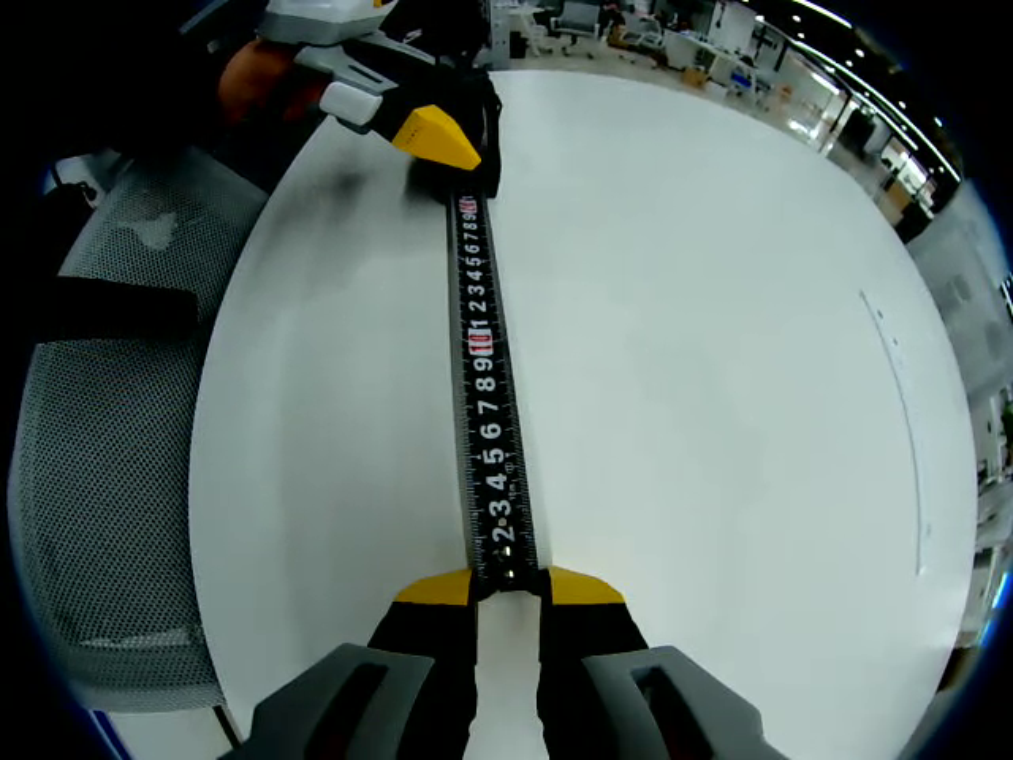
[INFO] the black tape measure located at (491,450) - width (mm): 24
[INFO] the black tape measure located at (491,450) camera depth (mm): 122
